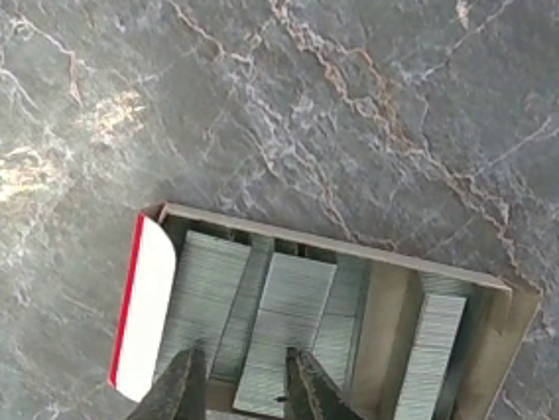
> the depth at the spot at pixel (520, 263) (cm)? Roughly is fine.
15 centimeters
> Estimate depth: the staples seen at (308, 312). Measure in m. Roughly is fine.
0.15 meters
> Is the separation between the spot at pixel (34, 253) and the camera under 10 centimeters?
No
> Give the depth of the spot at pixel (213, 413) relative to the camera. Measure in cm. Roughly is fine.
16 centimeters
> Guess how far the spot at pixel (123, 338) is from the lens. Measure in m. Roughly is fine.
0.14 meters
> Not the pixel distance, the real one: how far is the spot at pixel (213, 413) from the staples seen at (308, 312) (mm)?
37 millimeters
